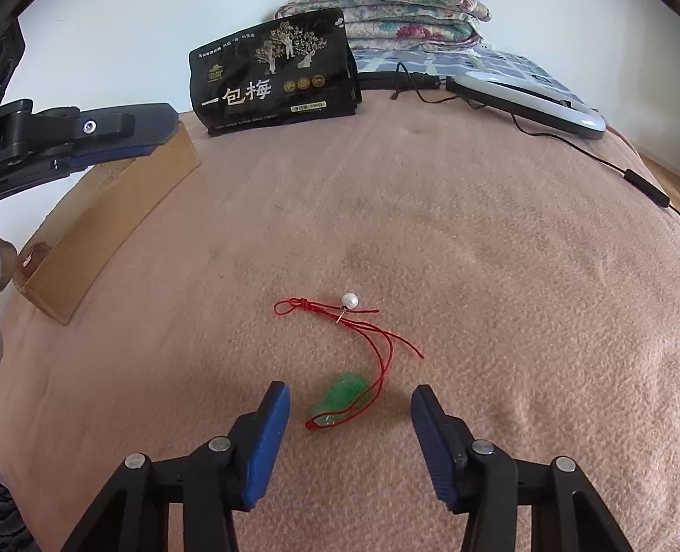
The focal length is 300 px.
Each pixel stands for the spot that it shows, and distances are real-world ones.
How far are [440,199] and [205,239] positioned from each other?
180 mm

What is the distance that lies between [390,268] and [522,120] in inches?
12.70

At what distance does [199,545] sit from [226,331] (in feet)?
0.426

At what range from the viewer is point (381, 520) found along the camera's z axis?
8.8 centimetres

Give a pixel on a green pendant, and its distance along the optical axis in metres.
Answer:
(341, 393), 0.127 metres

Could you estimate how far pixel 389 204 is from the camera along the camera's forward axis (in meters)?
0.206

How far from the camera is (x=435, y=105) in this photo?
34.4 centimetres

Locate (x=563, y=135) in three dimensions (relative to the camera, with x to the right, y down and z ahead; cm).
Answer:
(28.5, -19.5, 27.4)

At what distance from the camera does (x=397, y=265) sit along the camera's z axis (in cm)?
16.8

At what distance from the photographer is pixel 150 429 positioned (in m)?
0.125

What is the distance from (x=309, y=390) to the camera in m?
0.130

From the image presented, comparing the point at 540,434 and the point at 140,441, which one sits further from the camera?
the point at 140,441

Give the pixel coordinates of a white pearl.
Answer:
[350,299]

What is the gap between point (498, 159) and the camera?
0.775 ft

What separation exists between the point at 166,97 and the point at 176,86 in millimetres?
47

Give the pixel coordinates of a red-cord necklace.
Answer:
[373, 343]

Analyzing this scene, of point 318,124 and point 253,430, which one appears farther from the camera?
point 318,124

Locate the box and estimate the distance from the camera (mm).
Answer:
(117,217), 235 mm

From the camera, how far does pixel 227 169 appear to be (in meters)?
0.293

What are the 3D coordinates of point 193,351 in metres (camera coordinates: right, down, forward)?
(-0.085, 0.042, 0.153)

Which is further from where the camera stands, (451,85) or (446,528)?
(451,85)
